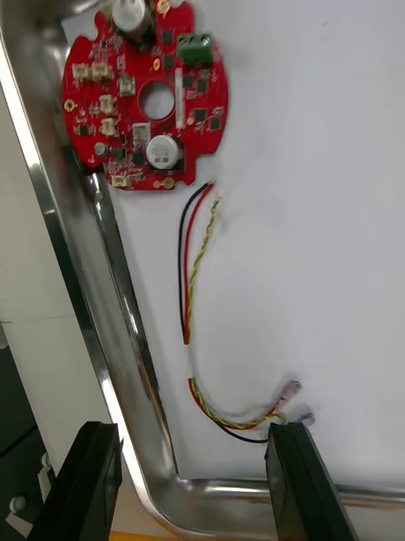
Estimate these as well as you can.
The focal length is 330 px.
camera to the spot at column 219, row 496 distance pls approx. 8.7 in
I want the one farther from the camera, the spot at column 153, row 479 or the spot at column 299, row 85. the spot at column 153, row 479
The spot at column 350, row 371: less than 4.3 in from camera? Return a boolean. false
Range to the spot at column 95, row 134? approx. 7.2 in
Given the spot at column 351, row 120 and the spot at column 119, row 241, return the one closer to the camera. the spot at column 351, row 120
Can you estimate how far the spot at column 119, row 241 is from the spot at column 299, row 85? approx. 5.1 in
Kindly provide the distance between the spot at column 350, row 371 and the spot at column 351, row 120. approx. 5.1 in
